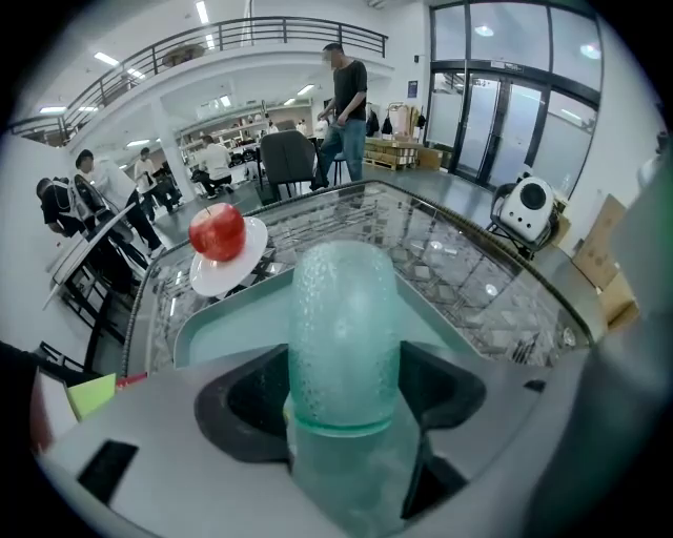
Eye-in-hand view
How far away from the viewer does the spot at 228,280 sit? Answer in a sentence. In this image, the depth of the spot at 228,280 is roughly 16.9 cm.
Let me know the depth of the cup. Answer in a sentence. Seen from the camera, the cup lies at a depth of 7.1 cm.
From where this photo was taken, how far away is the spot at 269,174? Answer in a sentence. In this image, the depth of the spot at 269,174 is roughly 110.3 cm.
